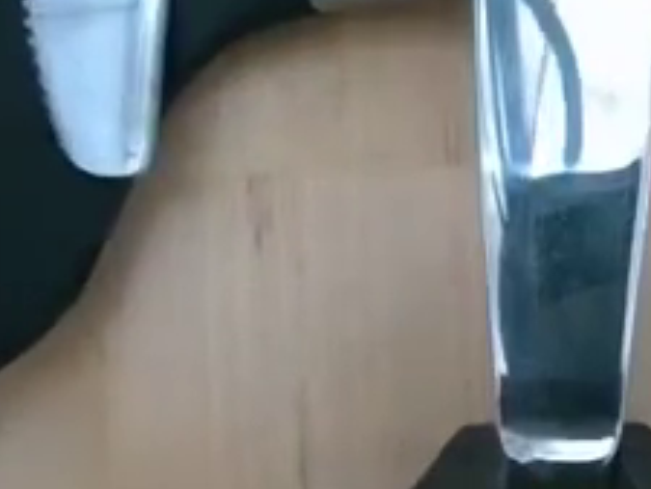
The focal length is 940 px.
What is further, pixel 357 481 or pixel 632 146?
pixel 357 481

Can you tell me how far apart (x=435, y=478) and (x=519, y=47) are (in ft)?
0.142

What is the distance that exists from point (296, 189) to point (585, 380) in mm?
44

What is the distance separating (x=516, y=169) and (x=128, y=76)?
0.149 feet

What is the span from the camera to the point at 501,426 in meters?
0.094

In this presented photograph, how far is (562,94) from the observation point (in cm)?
9.2

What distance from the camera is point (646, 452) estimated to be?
0.092m

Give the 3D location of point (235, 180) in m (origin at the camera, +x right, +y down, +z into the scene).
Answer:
(-0.010, -0.008, 0.119)

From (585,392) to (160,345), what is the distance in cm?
5.4

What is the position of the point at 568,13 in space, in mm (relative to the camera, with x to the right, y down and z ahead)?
(24, -23, 91)

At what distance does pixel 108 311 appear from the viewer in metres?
0.121

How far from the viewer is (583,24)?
91 millimetres

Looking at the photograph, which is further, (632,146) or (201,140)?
(201,140)

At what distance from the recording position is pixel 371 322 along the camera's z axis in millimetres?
114

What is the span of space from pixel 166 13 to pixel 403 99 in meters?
0.029

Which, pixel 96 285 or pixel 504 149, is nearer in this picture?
pixel 504 149

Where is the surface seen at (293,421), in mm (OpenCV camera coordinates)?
(-4, 22, 115)

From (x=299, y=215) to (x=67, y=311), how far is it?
1.23 inches

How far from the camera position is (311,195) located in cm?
11.7

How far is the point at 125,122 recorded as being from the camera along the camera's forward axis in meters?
0.111

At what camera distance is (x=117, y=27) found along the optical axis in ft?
0.366
